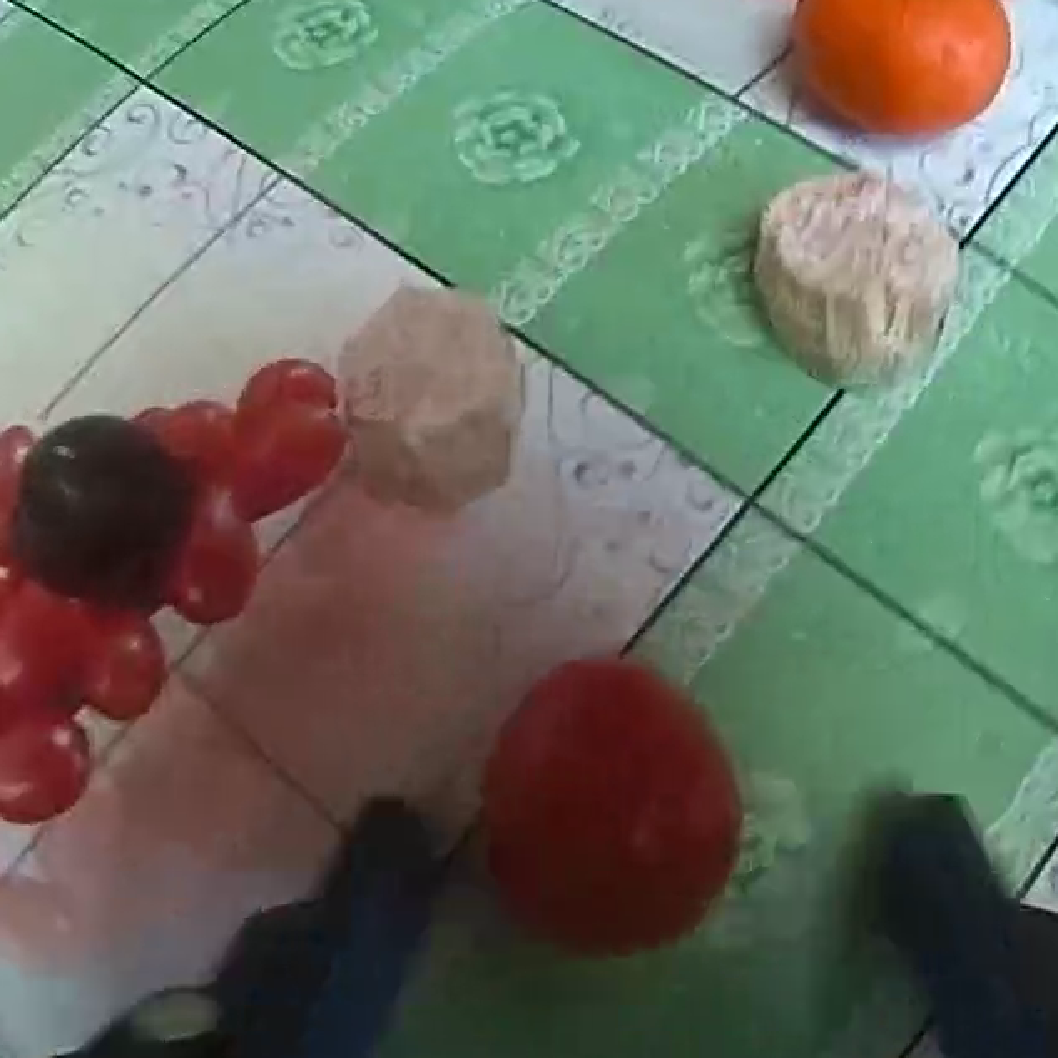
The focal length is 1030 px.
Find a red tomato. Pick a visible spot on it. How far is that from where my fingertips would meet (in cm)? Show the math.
Where the fingertips would meet: at (653, 818), depth ≈ 13.1 cm
Red tomato: at (610, 806), depth ≈ 10.2 cm
Forward = object depth − fingertip depth = 10.2 − 13.1 = -2.9 cm
Right of the fingertips ≈ -0.4 cm
Down from the fingertips ≈ -0.9 cm
Straight-line distance = √(forward² + right² + down²) = √((-2.9)² + (-0.4)² + (-0.9)²) = 3.1 cm
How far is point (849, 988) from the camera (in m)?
0.12
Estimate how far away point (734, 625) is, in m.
0.13
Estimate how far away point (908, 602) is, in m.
0.13
